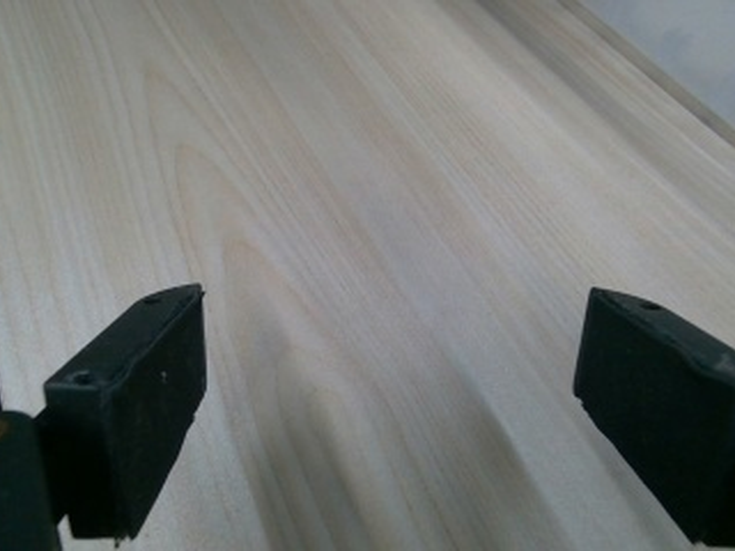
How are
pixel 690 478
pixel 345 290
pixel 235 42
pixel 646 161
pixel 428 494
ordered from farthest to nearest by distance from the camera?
pixel 235 42 → pixel 646 161 → pixel 345 290 → pixel 428 494 → pixel 690 478

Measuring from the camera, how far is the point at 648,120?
0.178m

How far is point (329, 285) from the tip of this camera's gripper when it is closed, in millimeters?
31

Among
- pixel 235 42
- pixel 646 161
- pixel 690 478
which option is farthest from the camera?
pixel 235 42

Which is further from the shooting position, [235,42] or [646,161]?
[235,42]

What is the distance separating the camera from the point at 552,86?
0.604 ft

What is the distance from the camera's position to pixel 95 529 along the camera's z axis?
0.064m

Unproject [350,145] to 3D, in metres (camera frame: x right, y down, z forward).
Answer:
(-0.006, -0.043, 0.167)

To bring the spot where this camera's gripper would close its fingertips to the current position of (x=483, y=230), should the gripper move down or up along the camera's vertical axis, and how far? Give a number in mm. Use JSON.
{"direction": "up", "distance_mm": 20}

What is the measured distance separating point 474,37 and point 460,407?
145 mm

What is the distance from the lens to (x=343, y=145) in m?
0.167

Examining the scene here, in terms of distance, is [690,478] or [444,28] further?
[444,28]

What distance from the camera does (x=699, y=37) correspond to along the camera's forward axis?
0.163m

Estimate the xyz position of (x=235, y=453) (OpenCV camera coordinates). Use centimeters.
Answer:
(-3.2, 4.3, 11.8)

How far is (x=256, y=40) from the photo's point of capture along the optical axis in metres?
0.192

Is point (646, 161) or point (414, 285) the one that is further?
point (646, 161)

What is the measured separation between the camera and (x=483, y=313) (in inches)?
5.47

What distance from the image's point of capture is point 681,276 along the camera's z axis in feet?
0.484

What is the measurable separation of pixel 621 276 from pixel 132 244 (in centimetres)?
14.3

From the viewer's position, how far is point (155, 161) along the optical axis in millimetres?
160

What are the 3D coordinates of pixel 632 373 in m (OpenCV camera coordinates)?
(0.039, 0.014, 0.075)

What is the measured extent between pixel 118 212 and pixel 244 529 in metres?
0.099

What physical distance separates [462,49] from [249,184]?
100 millimetres

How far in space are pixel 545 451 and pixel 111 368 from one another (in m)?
0.100

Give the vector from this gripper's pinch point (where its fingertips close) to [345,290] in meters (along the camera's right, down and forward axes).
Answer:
(-0.009, -0.002, 0.028)

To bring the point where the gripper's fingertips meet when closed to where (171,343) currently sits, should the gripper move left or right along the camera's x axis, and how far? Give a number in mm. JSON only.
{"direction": "left", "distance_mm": 34}
